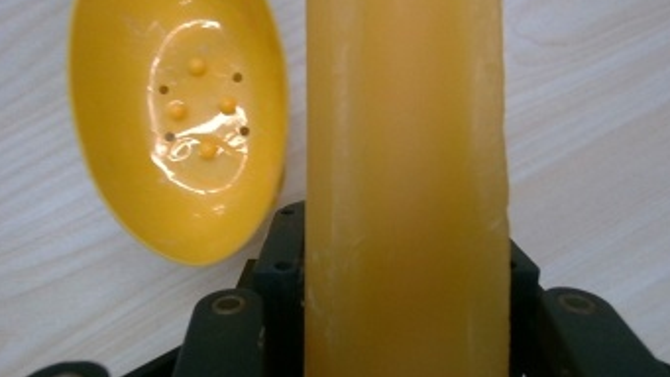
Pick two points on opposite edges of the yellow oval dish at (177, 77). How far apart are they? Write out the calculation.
True size ≈ 7.7 cm
Edges: (75, 116), (285, 116)
Size in the image = 285 − 75 = 210 px
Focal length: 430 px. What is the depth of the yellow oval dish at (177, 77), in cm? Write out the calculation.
Distance from the camera = focal length × true size / size in the image = 430 × 7.7 / 210 = 15.8 cm
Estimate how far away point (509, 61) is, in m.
0.223
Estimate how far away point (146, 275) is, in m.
0.199
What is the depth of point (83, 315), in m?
0.196
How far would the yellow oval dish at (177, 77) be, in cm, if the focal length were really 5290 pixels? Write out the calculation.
Distance from the camera = focal length × true size / size in the image = 5290 × 7.7 / 210 = 194.0 cm
